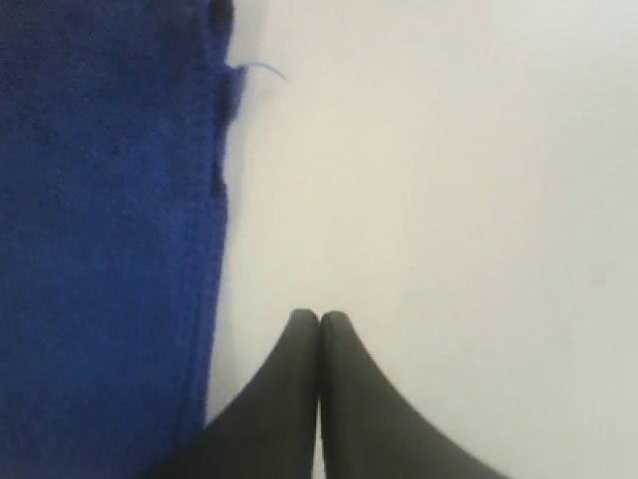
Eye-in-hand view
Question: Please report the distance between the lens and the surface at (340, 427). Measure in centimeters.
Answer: around 7.1 cm

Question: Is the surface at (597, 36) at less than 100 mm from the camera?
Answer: no

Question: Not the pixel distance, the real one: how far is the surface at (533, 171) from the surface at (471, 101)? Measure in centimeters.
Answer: around 3.2 cm

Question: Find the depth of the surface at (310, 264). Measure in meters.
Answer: around 0.172 m

